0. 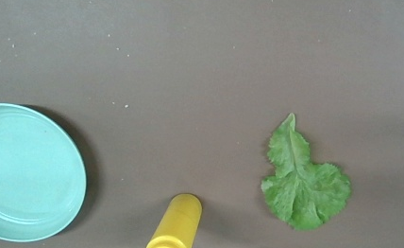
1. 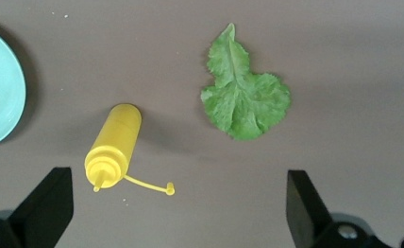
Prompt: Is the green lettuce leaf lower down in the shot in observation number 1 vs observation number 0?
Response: no

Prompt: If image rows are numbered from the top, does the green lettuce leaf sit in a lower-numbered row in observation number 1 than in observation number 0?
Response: yes

